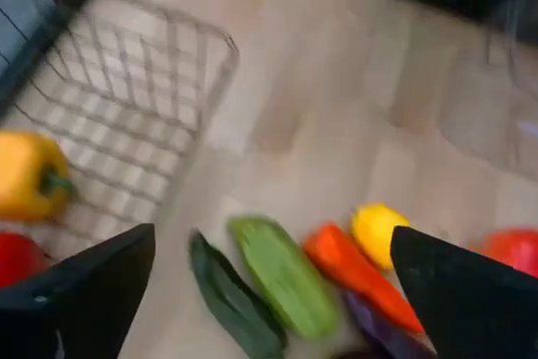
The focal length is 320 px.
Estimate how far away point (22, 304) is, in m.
0.057
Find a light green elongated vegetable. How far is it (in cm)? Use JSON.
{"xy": [282, 275], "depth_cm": 27.6}
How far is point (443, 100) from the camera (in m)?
0.402
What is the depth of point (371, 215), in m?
0.302
